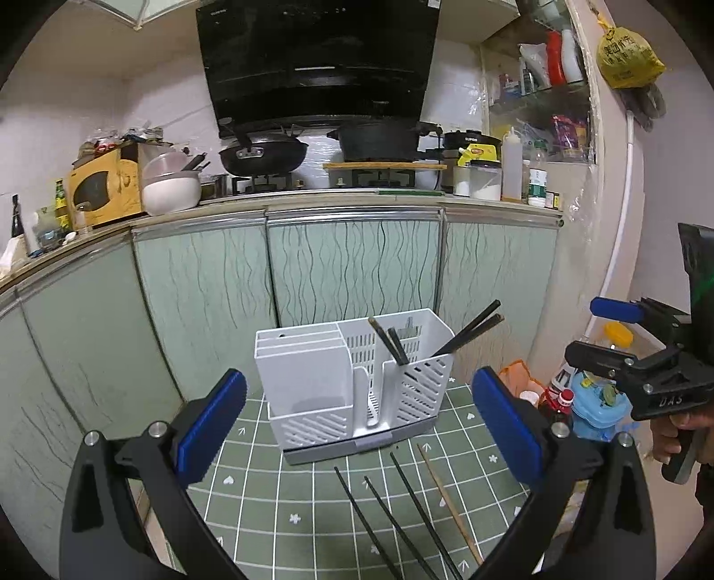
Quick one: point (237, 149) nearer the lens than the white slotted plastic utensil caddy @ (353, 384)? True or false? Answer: false
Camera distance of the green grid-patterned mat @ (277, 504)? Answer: 27.3 cm
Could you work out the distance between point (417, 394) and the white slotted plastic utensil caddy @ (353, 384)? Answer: 9.8 cm
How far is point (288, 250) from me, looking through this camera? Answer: 68.1 cm
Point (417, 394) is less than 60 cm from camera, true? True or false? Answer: true
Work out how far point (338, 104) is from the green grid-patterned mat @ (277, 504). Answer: 126.4 cm
